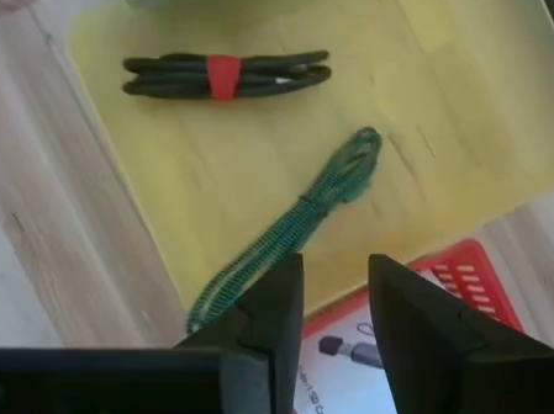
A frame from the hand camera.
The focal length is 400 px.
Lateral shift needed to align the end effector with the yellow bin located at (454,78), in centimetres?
Close to 10.4 centimetres to the right.
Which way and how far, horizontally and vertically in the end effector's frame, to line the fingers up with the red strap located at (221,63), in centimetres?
The in-plane displacement from the gripper axis to the red strap located at (221,63) amounts to 5.8 centimetres to the left and 4.8 centimetres up.
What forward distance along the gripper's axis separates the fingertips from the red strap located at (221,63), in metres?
The red strap located at (221,63) is 0.160 metres ahead.
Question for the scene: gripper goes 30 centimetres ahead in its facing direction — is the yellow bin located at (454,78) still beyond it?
no
